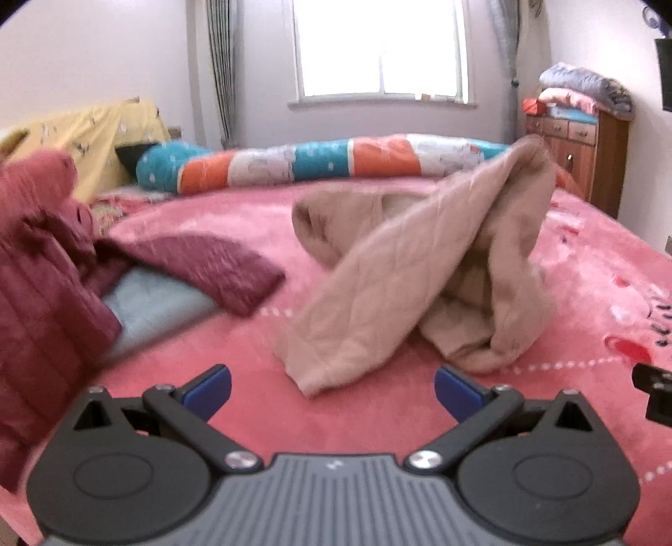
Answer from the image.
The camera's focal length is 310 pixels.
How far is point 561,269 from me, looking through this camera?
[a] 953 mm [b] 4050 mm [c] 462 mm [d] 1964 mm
c
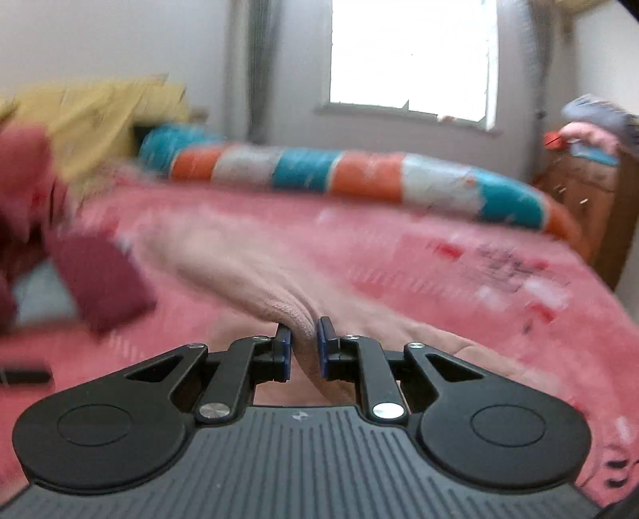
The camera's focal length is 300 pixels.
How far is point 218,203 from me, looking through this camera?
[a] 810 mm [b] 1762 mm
a
